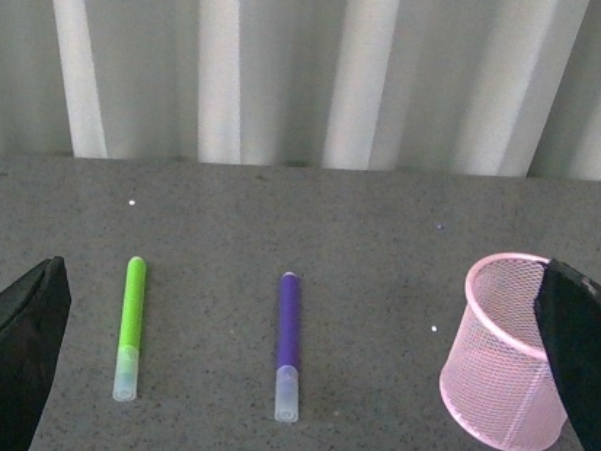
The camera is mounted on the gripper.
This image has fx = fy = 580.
Q: I want to point straight at the purple pen. In my camera view, up or down? Reply in plain English.
A: Shift down, then it points at the purple pen.
Q: Determine the axial distance between the fingertips and the purple pen. Measure in inches. Reply in plain English.
A: 8.9 inches along the approach axis.
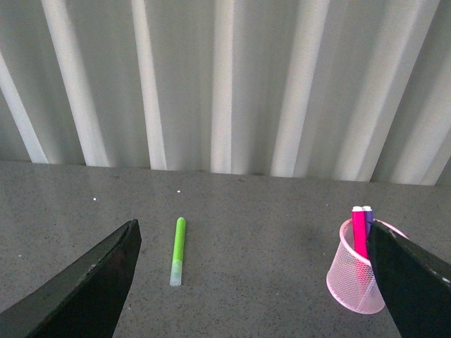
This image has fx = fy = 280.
Q: Determine the axial distance between the fingertips and the purple pen @ 368,211. Measure in inches. Reply in plain English.
A: 7.5 inches along the approach axis.
